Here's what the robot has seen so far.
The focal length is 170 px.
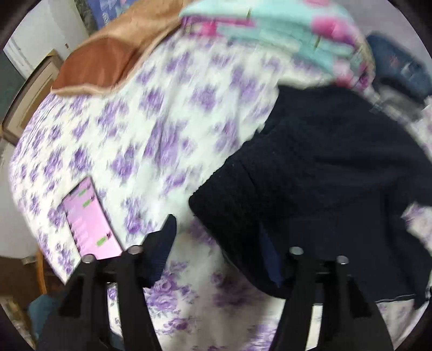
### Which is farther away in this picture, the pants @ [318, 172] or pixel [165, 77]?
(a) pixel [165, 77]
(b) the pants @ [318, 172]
a

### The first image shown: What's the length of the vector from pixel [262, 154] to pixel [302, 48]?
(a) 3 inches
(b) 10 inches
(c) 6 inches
b

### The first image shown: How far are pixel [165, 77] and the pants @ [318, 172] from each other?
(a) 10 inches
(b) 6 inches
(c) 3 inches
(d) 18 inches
a

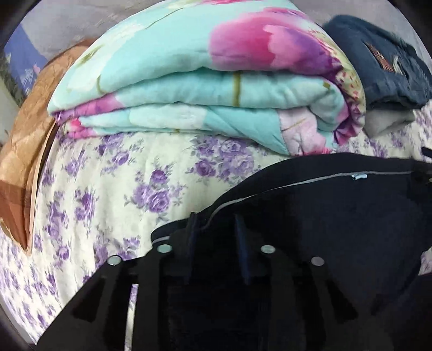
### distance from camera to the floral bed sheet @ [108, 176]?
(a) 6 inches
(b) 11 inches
a

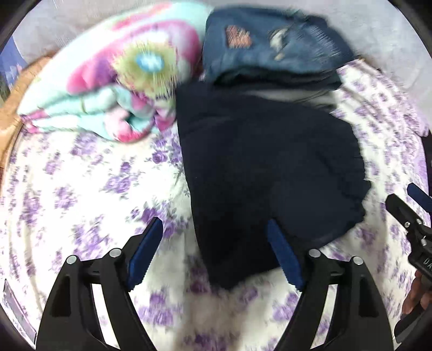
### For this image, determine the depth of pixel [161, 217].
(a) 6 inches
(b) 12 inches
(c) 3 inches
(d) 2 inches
a

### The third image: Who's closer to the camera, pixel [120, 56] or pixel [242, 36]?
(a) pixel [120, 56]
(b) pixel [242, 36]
a

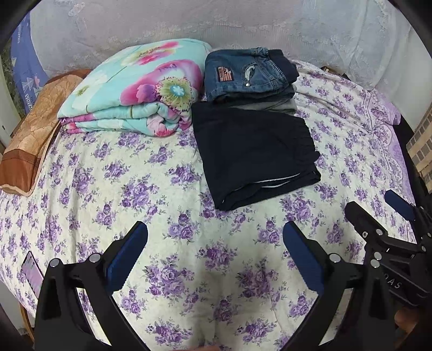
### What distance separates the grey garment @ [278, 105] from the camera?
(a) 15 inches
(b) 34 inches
a

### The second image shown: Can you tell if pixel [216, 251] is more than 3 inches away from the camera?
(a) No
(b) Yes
b

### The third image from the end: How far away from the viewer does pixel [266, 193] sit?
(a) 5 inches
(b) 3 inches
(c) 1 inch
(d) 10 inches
a

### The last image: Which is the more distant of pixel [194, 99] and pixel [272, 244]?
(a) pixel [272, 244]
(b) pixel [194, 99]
b

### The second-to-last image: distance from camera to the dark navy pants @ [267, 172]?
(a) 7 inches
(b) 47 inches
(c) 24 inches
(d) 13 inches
a

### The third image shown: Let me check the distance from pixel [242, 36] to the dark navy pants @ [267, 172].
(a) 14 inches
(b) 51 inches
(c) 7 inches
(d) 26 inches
c

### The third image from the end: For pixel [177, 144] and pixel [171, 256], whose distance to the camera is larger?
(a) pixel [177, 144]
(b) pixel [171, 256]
a

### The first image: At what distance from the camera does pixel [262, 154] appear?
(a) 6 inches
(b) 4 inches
a

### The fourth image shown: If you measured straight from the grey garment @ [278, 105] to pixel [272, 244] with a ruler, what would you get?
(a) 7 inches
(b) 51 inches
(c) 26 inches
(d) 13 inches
d

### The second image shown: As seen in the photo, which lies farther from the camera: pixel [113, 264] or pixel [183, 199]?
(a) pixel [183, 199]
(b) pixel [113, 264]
a

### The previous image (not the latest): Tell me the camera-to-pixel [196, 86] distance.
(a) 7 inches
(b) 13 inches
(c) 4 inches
a

